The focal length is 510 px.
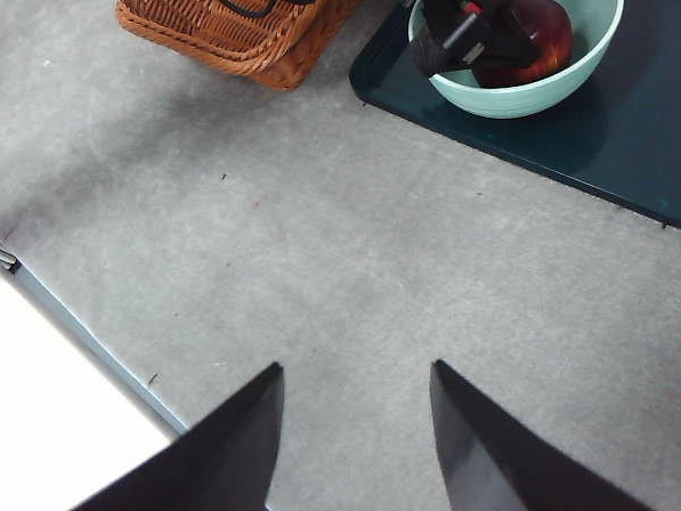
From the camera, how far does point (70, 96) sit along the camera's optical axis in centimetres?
51.4

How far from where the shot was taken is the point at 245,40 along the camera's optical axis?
447mm

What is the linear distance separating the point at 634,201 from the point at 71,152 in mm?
458

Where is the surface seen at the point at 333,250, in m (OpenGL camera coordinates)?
(-0.005, 0.003, -0.343)

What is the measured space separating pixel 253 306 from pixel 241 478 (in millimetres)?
260

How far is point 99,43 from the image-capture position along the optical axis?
0.53m

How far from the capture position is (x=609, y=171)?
0.977ft

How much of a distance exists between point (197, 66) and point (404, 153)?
0.747 ft

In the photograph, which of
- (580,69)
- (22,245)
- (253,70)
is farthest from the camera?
(22,245)

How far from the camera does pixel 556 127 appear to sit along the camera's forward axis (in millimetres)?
322

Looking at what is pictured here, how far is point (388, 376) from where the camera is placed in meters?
0.30

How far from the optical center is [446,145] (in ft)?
1.14

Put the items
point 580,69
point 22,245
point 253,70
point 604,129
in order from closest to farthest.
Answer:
point 580,69 < point 604,129 < point 253,70 < point 22,245

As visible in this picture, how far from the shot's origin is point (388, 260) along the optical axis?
32.7 cm

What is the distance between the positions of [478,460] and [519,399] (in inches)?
7.98

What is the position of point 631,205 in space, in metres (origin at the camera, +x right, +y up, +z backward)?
(0.164, 0.028, -0.287)

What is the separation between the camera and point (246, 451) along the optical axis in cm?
9.3

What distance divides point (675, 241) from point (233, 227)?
281mm

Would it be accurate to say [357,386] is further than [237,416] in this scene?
Yes

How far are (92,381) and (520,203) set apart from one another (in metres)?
0.32

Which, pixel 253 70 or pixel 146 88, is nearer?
pixel 253 70

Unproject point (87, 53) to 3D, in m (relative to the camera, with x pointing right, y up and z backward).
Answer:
(-0.257, 0.206, -0.533)
